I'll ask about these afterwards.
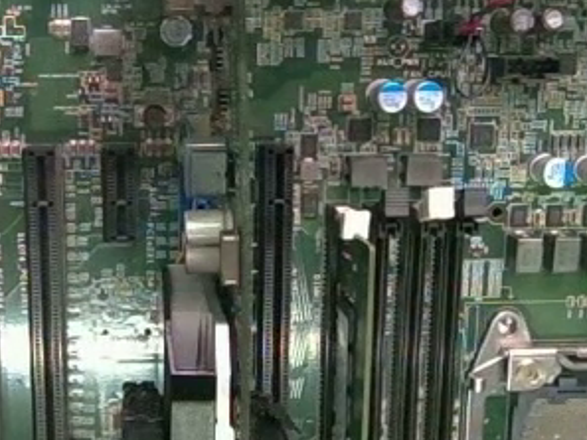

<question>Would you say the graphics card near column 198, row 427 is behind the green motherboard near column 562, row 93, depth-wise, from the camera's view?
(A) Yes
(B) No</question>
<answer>B</answer>
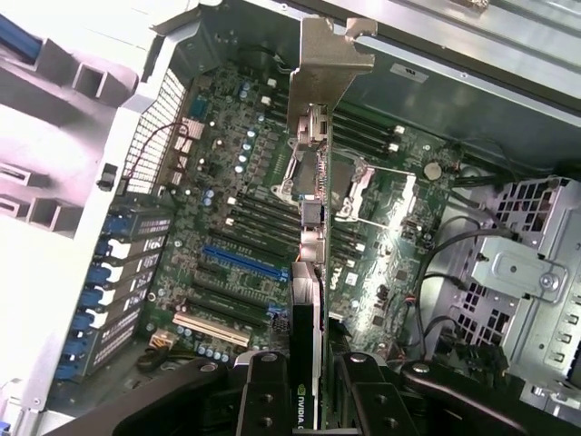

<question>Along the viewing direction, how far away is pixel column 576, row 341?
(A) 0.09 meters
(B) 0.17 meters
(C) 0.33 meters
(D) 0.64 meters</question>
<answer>C</answer>
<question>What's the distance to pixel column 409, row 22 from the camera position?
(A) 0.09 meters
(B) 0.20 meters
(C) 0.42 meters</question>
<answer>C</answer>
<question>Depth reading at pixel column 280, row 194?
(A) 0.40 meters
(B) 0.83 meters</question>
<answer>A</answer>
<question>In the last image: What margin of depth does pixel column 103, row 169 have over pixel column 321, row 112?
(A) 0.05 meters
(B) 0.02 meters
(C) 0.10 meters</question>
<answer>C</answer>
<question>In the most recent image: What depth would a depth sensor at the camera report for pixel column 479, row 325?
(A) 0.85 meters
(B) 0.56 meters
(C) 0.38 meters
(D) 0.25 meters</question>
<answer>C</answer>
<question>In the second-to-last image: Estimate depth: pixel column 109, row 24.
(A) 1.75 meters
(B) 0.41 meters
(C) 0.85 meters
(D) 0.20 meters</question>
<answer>D</answer>
